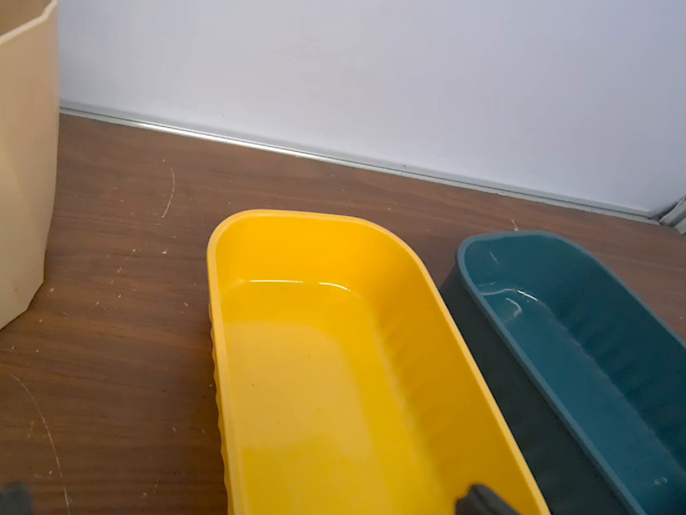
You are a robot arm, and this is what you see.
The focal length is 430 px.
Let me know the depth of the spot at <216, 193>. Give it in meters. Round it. Roughly 0.40 meters.
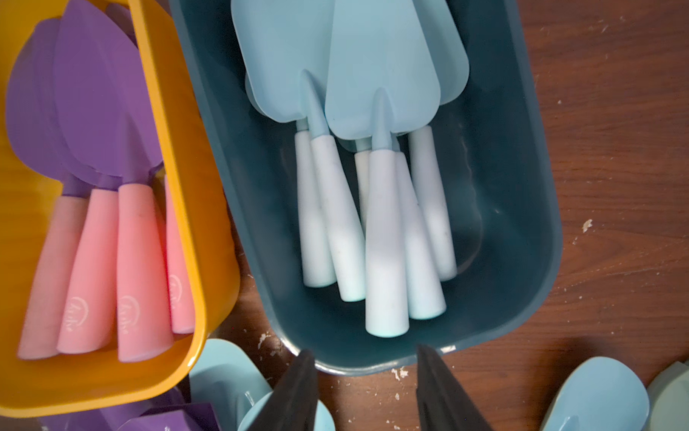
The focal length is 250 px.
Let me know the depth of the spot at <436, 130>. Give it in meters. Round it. Roughly 0.20 meters.
